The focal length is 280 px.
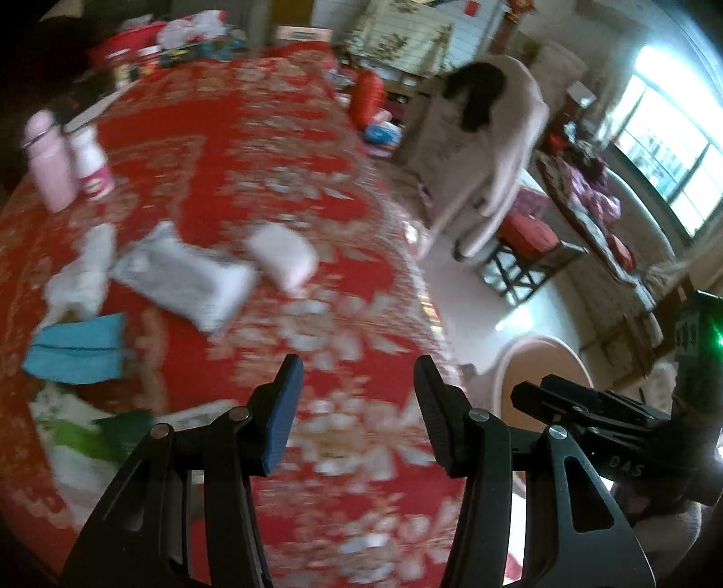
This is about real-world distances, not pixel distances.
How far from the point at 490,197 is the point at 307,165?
19.64 inches

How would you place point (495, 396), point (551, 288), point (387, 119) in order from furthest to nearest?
point (551, 288) > point (387, 119) > point (495, 396)

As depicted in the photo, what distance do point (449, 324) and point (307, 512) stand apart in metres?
1.191

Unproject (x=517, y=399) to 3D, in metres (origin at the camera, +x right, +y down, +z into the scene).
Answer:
(0.102, 0.066, 0.148)

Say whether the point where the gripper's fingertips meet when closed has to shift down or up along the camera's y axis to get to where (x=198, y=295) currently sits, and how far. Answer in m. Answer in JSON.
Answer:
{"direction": "up", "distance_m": 0.035}

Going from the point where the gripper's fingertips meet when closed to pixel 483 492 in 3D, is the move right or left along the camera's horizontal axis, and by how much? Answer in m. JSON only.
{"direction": "right", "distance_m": 0.029}

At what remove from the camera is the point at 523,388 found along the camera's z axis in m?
0.147

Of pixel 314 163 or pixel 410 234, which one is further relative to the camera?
pixel 410 234

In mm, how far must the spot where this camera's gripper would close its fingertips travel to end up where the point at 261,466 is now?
73

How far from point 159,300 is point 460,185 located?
759 millimetres

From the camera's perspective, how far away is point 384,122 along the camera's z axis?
1135mm

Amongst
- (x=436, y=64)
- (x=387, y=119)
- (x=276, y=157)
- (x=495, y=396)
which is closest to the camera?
(x=495, y=396)

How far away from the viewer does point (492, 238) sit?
67.50 inches

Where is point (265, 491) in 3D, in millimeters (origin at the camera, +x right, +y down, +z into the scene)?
(-67, 141, 158)

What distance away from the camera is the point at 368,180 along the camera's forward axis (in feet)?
1.260

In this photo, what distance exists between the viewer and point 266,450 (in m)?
0.067

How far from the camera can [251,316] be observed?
230 mm

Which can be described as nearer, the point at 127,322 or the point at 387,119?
the point at 127,322

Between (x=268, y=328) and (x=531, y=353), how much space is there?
41.7cm

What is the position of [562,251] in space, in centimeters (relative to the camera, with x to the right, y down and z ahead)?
(98.3, -21.4, 105.8)

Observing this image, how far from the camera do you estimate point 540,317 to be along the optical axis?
146.5 cm

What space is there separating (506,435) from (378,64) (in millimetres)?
3021

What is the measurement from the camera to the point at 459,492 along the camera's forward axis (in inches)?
7.21

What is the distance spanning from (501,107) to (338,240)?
1.885ft

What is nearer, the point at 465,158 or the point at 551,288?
the point at 465,158

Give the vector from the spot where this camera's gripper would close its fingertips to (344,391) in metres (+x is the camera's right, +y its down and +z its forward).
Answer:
(-0.010, 0.042, 0.085)

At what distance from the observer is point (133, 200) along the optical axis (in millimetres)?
265
